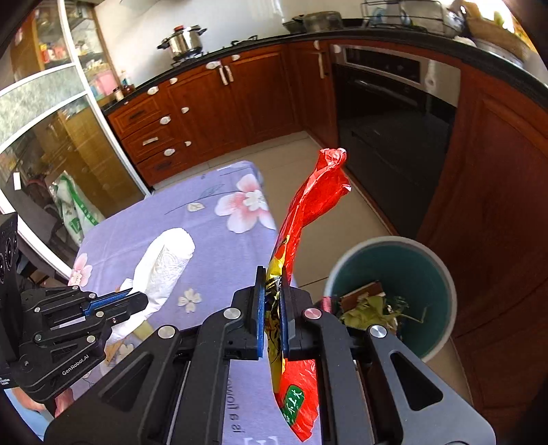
The picture puts the towel near 164,264 at a depth of 15.6 centimetres.
The z-distance from the camera to the red snack bag near 308,205 is 11.4 centimetres.
The distance from the camera to the round bin near 442,274 comes out to 26.6 centimetres.
In this photo, of the spot at pixel 231,137 and the spot at pixel 180,319, the one closer to the camera is the spot at pixel 180,319.
Ranking the spot at pixel 211,302 and the spot at pixel 295,348 by depth, the farther comes out as the spot at pixel 211,302.
The spot at pixel 256,102 appears at a camera distance of 120.7 centimetres.
The spot at pixel 256,102 and the towel near 164,264 sit about 131.7 centimetres from each other.
The vector from the spot at pixel 211,302 to the spot at pixel 298,331 has a length of 24.0 centimetres.
